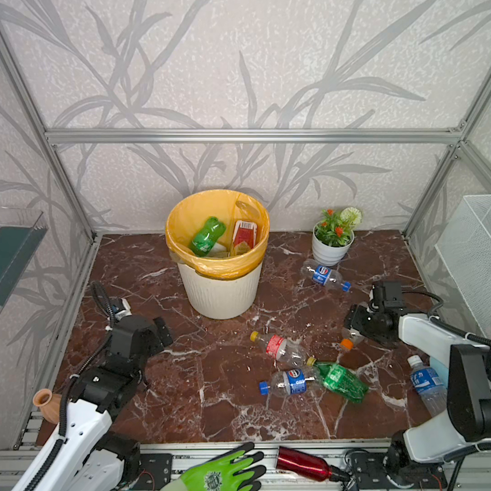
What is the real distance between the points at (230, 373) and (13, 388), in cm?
55.9
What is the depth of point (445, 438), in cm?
54.7
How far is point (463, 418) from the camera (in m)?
0.471
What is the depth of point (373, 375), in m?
0.898
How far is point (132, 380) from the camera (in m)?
0.573
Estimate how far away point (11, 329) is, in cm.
85.4
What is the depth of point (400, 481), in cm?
70.3
